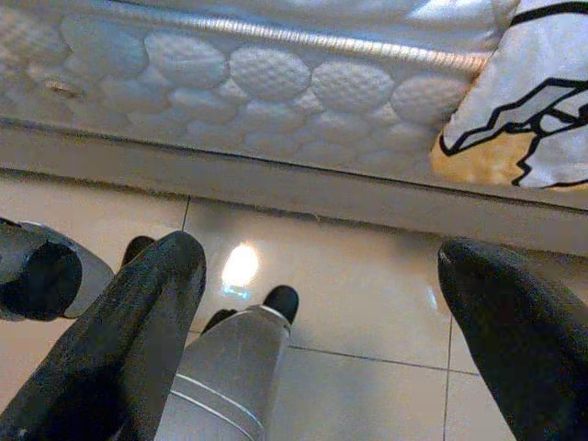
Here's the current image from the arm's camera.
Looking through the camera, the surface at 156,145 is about 47.6 centimetres away.
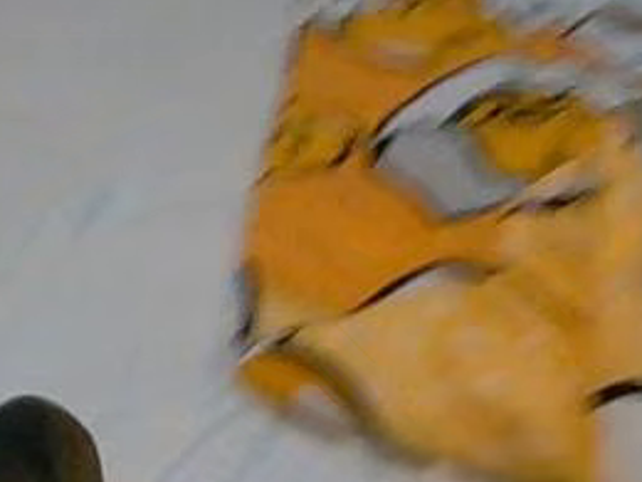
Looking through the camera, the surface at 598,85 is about 61.4 centimetres away.
